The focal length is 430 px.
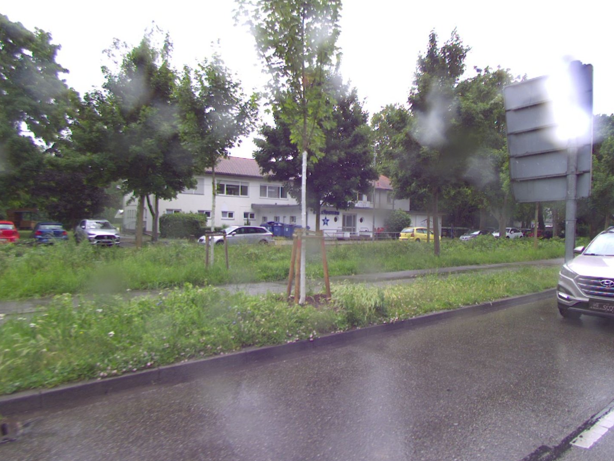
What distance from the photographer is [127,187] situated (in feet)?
58.1

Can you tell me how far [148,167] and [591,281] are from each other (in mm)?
17053

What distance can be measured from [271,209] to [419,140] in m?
30.0

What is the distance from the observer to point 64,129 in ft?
57.8

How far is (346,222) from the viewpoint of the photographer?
1632 inches

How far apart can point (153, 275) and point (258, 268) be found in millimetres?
3041

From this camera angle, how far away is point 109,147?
1746 centimetres

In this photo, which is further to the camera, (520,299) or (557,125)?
(557,125)

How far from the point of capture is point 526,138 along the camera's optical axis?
608 inches

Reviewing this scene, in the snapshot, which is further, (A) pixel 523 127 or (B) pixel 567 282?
(A) pixel 523 127

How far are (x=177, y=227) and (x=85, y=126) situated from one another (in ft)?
64.4

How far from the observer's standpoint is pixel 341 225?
134 feet

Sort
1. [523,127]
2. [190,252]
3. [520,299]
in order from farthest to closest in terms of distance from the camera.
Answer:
[523,127] → [190,252] → [520,299]

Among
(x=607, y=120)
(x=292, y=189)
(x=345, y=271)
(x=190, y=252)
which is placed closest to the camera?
(x=190, y=252)

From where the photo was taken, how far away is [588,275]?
670 centimetres

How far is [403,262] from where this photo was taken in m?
15.6

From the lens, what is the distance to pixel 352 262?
1373cm

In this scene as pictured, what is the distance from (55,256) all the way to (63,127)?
9.47 m

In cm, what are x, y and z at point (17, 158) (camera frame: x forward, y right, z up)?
(2966, -1969, 475)

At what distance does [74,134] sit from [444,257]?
50.7 ft

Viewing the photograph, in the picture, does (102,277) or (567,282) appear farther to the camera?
(102,277)

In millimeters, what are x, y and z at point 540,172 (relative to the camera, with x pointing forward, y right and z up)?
(15135, 8488, 2018)

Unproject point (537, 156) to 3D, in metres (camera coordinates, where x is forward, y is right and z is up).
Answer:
(15.16, 8.40, 2.57)
